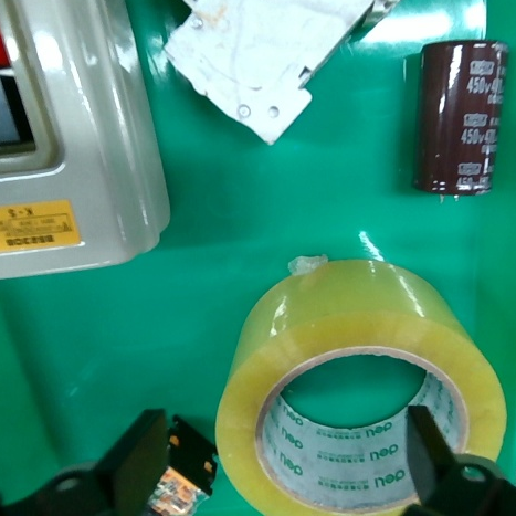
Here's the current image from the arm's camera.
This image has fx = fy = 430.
1. Were both items moved onto the same ray from the camera without changing their distances, which would be the occluded one, the tape or the white angular breaker?
(a) the tape
(b) the white angular breaker
a
2. Would turning the camera right swing it toward or away from the tape?
(a) toward
(b) away from
a
3. A time-of-flight sensor at the camera times light round trips. Which gives the shorter round trip: the tape or the white angular breaker?
(a) the tape
(b) the white angular breaker
b
4. If a reach ended at the white angular breaker instead of the tape, which way must the arm go to fix it, right or left?
(a) left
(b) right
b
